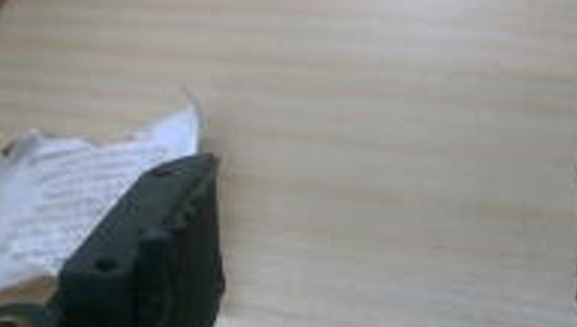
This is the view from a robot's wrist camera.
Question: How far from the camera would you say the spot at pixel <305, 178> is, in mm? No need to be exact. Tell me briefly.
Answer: The z-distance from the camera to the spot at pixel <305, 178> is 165 millimeters.

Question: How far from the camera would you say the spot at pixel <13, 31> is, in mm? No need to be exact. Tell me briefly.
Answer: The z-distance from the camera to the spot at pixel <13, 31> is 219 millimeters.

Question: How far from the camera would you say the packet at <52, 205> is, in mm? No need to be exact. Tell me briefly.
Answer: The z-distance from the camera to the packet at <52, 205> is 158 millimeters.

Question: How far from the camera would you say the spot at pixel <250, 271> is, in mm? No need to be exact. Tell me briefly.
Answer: The z-distance from the camera to the spot at pixel <250, 271> is 155 millimeters.

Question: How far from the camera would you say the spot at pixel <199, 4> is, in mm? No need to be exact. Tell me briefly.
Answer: The z-distance from the camera to the spot at pixel <199, 4> is 209 millimeters.

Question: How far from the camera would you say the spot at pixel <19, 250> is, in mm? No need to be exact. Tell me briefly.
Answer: The z-distance from the camera to the spot at pixel <19, 250> is 156 millimeters.

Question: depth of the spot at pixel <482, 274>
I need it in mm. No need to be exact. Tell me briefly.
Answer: The range from the camera to the spot at pixel <482, 274> is 142 millimeters.

